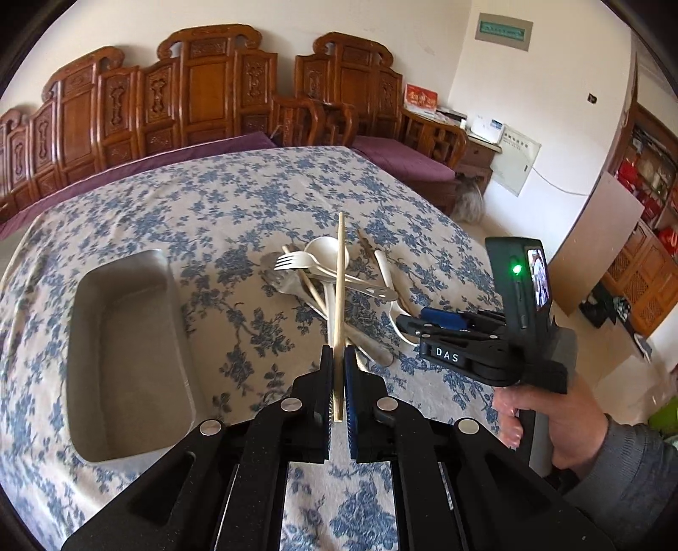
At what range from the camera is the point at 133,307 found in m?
0.233

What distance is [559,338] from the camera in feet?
0.492

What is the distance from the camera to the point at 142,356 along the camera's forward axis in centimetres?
20.1

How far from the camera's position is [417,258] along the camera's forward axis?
0.383 metres

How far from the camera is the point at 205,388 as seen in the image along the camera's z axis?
19.9 cm

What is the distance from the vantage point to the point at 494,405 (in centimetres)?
18.4

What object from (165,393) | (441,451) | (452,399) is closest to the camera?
(441,451)

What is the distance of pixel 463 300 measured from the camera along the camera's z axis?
0.336m

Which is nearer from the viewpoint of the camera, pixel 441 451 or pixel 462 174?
pixel 441 451

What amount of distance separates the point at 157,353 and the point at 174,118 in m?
1.220

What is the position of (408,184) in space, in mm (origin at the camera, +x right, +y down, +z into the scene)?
(295, -442, 1017)

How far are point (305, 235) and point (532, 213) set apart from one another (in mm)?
1683

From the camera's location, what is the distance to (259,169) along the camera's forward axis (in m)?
0.527

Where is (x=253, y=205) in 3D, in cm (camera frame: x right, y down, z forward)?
(-14.6, -14.2, 41.5)

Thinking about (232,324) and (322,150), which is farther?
(322,150)

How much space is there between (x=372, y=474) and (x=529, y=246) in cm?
21.2

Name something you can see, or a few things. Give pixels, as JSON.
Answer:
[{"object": "green wall plaque", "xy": [504, 31]}]

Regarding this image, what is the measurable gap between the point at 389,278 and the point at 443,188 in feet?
3.409
